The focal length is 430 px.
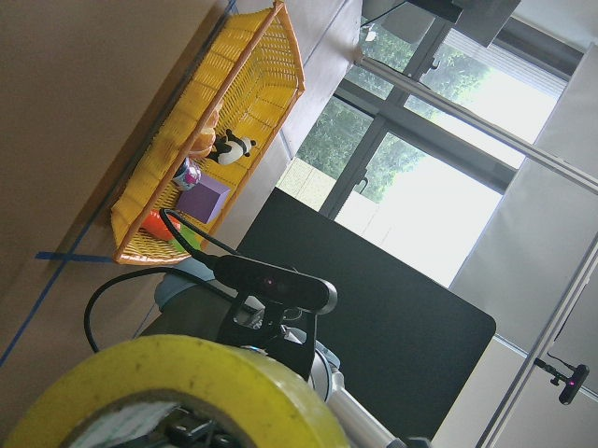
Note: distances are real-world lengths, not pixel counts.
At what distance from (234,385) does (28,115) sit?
14.64 inches

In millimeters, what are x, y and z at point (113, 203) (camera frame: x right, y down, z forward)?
(-250, -32, 584)

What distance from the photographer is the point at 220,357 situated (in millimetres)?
124

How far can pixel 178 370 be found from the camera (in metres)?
0.124

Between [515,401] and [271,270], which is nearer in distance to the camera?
[271,270]

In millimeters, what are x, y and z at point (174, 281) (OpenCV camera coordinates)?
(-137, 60, 476)

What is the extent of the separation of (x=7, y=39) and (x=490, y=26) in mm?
1292

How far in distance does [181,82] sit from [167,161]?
110mm

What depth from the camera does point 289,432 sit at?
11.4cm

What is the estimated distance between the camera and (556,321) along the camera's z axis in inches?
48.99

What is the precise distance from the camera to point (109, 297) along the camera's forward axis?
0.736 m

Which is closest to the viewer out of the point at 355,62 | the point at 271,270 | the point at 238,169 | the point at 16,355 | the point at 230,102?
the point at 271,270

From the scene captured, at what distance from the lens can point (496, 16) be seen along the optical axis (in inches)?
47.09

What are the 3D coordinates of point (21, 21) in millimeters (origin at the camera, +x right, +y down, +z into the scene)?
(-212, -157, 329)

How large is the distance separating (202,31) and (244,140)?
238 mm

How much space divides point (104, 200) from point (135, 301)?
347 millimetres

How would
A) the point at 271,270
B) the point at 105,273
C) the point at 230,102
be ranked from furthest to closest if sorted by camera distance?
the point at 230,102 → the point at 105,273 → the point at 271,270

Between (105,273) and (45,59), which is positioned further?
(105,273)

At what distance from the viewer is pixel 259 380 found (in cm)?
12.1

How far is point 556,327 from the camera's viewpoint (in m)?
1.241

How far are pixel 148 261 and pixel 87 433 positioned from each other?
20.27 inches

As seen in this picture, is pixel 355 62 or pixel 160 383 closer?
pixel 160 383

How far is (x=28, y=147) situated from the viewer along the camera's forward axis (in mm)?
402
